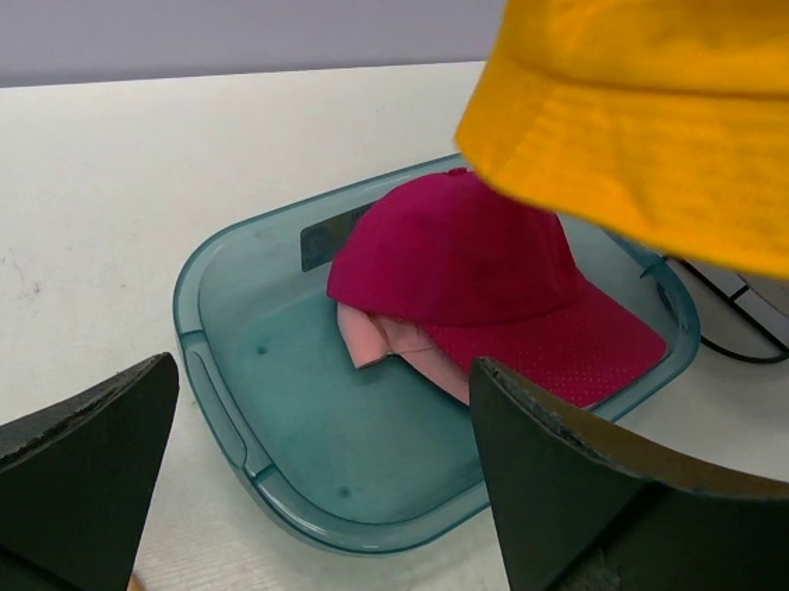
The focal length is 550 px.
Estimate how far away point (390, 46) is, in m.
0.694
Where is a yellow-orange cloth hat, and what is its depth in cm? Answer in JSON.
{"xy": [630, 108], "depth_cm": 19.0}
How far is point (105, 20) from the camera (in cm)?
56.7
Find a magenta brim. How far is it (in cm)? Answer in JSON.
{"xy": [590, 348], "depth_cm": 37.0}
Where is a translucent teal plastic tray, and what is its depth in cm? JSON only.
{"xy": [360, 457], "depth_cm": 39.4}
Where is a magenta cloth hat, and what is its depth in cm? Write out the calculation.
Location: (450, 257)
Opposite edges: (365, 213), (648, 369)
Size in the image = √((648 - 365)² + (369 - 213)²) = 323 px
True size ≈ 22.2 cm
Distance = focal length · true size / size in the image = 550 · 22.2 / 323 = 37.8 cm
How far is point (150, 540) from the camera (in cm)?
34.4
